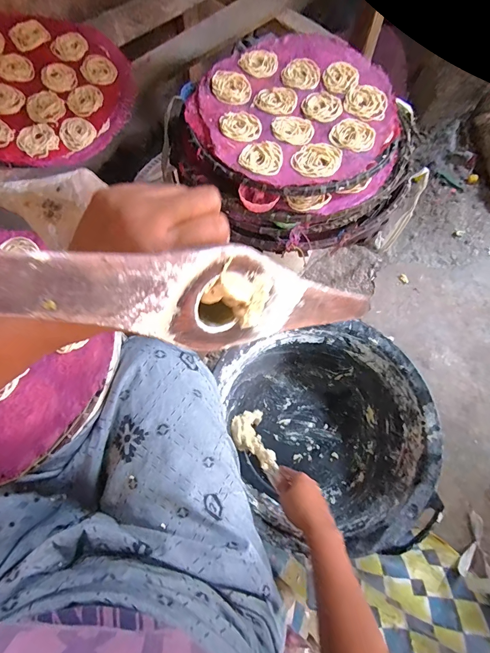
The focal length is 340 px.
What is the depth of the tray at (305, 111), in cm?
57.7
